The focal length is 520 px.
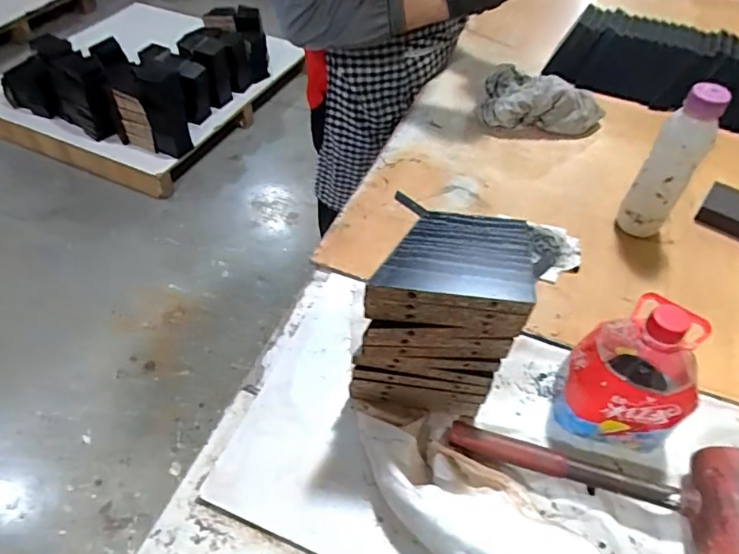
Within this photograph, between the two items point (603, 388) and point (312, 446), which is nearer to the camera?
point (603, 388)

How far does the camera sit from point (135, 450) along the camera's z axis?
1326 millimetres

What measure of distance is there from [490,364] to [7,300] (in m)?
1.732

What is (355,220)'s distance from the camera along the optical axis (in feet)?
2.313

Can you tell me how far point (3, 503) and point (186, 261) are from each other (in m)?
0.850

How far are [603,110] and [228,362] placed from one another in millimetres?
1135

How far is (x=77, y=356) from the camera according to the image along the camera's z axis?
1.555 m

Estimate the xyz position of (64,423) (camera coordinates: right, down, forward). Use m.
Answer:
(-0.821, 0.395, 1.391)

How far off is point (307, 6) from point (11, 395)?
54.80 inches

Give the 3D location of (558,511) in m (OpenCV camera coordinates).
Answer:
(0.173, 0.215, 0.474)

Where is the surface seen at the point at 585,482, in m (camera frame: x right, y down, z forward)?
(0.197, 0.187, 0.472)

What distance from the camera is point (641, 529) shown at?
463 mm

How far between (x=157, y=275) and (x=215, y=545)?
56.66 inches

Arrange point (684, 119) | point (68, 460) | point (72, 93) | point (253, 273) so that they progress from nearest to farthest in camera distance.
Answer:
point (684, 119), point (68, 460), point (253, 273), point (72, 93)

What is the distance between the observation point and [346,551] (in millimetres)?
448

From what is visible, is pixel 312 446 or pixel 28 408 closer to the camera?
pixel 312 446

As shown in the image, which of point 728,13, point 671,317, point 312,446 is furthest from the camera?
point 728,13

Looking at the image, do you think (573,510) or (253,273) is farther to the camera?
(253,273)

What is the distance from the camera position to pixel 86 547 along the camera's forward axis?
3.872 ft

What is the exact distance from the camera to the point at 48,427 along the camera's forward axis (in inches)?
54.44

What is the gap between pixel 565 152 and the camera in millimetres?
826

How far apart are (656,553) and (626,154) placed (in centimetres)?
57.6

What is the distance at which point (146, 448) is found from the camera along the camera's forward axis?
132.2 centimetres
